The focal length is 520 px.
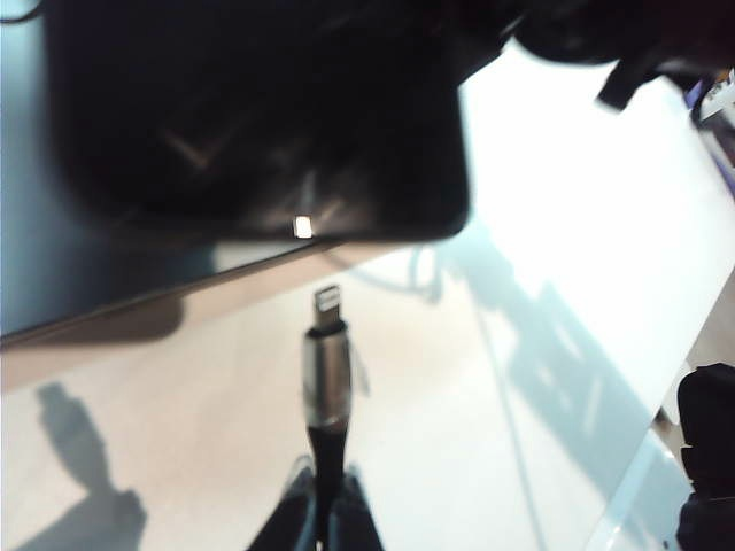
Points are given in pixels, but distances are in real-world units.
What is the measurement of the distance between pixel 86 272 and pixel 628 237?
475 millimetres

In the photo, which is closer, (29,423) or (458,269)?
(29,423)

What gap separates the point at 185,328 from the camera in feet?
0.59

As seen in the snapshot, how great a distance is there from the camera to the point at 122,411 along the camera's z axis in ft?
0.51

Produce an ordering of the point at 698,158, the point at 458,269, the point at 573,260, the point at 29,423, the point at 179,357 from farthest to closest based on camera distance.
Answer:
the point at 698,158 > the point at 573,260 > the point at 458,269 > the point at 179,357 > the point at 29,423

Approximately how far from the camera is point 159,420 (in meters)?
0.16

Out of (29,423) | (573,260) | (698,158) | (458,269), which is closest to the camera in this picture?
(29,423)

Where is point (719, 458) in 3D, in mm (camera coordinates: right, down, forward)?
(827, 440, 1263)

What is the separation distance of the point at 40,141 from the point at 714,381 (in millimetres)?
1518

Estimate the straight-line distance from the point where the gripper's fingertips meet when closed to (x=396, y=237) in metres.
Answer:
0.05

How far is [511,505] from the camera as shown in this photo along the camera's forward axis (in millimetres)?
251

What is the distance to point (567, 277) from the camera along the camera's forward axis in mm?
383

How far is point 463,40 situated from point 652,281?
1.398 ft

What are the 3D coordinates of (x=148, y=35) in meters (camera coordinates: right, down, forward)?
(-0.037, -0.040, 0.086)

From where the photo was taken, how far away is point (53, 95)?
79 millimetres

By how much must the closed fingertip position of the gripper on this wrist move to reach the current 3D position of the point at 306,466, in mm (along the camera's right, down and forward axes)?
(-16, 30, 92)

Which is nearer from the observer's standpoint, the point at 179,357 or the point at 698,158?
the point at 179,357

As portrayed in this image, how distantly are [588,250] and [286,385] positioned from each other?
0.31m

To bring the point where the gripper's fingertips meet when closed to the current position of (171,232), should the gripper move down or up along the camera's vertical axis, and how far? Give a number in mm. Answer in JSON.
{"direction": "up", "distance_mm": 45}

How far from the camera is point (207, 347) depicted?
18.2 centimetres

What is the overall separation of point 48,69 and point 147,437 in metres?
0.11

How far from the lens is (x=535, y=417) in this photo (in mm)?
291

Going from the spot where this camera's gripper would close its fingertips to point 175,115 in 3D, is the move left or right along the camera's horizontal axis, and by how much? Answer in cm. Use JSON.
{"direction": "left", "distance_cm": 2.4}

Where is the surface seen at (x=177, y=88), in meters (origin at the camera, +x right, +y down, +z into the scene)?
(-0.033, -0.031, 0.086)

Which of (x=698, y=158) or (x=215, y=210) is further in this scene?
(x=698, y=158)

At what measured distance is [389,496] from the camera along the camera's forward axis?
0.679 feet

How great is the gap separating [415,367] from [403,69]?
0.16 metres
